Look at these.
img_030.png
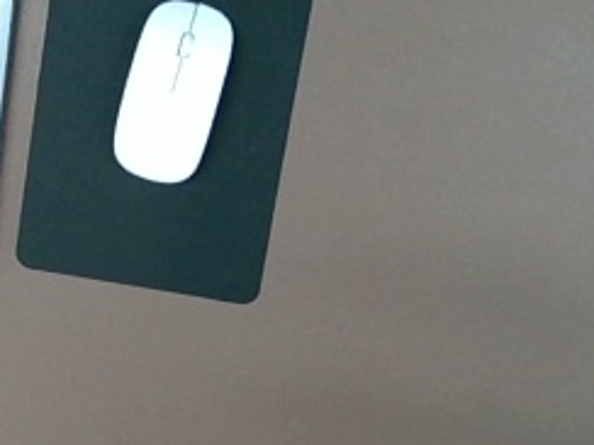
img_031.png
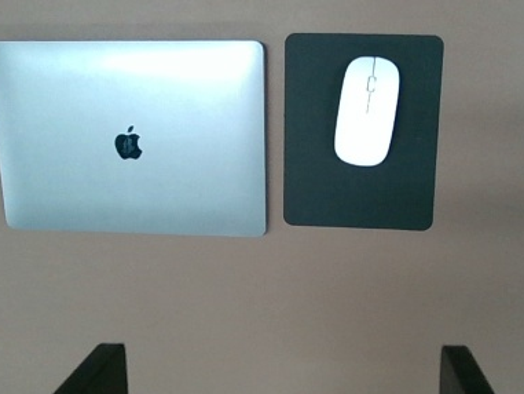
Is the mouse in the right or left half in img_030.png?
left
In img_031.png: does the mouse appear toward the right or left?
right
